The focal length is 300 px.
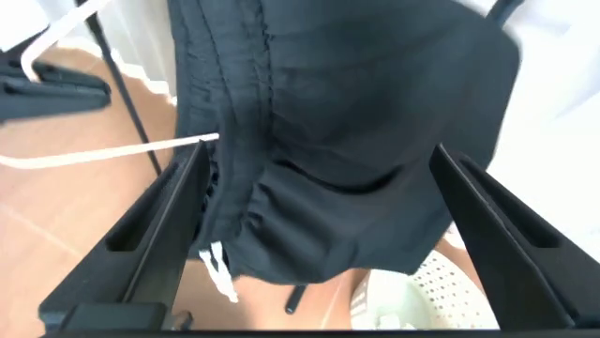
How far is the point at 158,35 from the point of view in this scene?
1148mm

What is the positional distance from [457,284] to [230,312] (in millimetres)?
836

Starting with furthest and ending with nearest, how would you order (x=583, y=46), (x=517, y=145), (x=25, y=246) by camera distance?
(x=25, y=246)
(x=517, y=145)
(x=583, y=46)

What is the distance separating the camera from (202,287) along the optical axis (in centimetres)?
116.6

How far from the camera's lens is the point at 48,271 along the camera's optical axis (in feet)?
3.671

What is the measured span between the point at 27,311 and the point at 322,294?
1.076 meters

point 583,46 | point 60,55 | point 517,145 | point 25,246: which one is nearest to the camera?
point 583,46

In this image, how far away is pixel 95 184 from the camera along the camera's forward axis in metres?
1.296

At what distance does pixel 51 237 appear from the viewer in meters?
1.174

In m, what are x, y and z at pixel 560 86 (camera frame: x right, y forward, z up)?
(0.593, 0.674, 0.187)

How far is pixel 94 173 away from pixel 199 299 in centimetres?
73.3

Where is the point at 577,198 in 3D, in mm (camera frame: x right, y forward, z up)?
(827, 883, -87)

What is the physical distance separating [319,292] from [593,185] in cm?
95.4

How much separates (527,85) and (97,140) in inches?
64.85

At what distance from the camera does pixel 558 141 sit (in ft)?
2.538

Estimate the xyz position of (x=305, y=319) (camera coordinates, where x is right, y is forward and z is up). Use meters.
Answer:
(0.026, 1.171, -0.584)

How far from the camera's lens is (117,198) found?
4.202 feet

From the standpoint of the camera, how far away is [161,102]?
1.537 m

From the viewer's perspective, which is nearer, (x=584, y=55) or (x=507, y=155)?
(x=584, y=55)

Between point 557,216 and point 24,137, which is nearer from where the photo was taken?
point 557,216

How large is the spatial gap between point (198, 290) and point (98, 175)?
682 mm

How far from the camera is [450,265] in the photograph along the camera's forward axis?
1042mm
